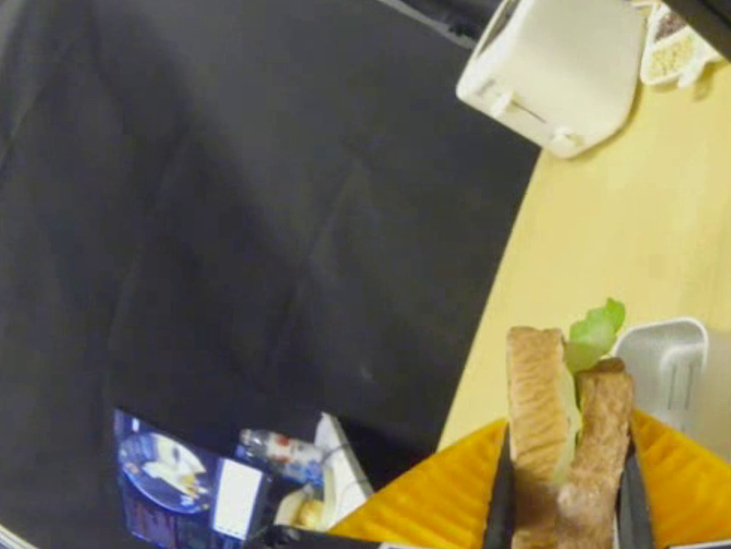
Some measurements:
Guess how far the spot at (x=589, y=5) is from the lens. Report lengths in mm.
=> 398 millimeters
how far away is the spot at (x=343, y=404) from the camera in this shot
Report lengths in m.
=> 0.934 meters
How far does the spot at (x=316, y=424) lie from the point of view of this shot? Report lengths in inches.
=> 36.9 inches
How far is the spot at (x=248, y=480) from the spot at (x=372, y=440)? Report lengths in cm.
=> 27.8 centimeters
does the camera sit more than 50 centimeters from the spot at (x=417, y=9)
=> yep
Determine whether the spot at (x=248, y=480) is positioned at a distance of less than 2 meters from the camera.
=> yep
